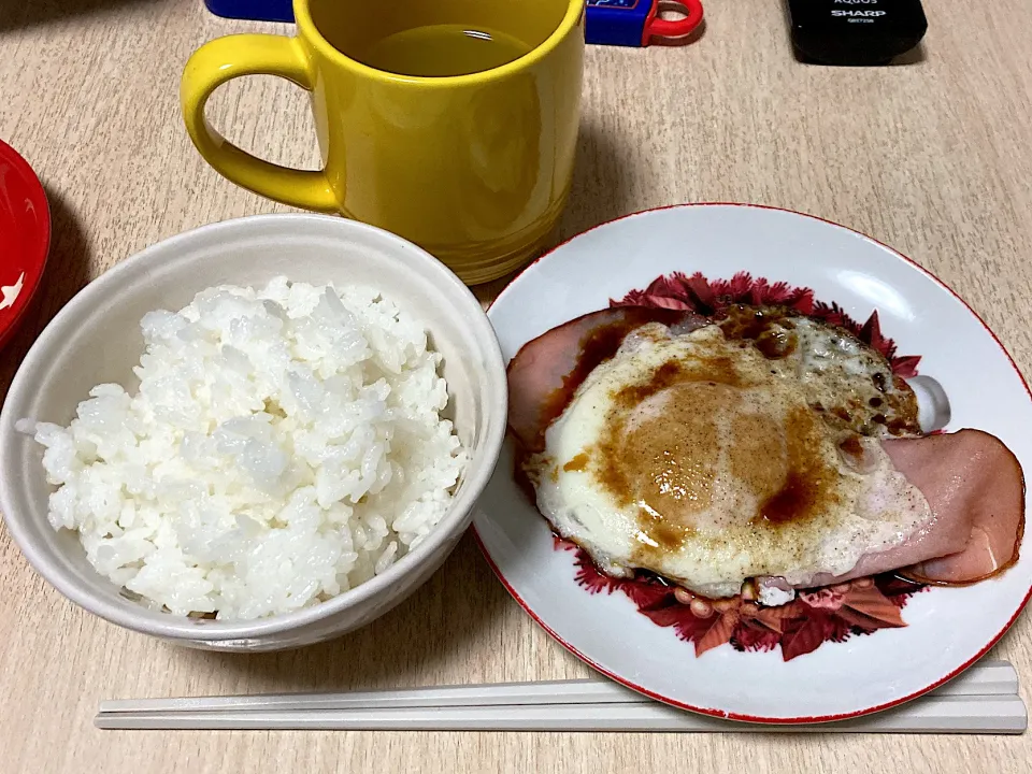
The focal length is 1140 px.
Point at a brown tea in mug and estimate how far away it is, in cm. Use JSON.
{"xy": [441, 49], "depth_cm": 33.6}
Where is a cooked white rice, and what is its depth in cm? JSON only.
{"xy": [258, 452], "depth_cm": 26.5}
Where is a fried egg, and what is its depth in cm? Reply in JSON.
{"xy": [730, 457], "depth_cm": 31.7}
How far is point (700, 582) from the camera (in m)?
0.302
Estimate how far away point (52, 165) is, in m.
0.402
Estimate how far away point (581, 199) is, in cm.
39.0
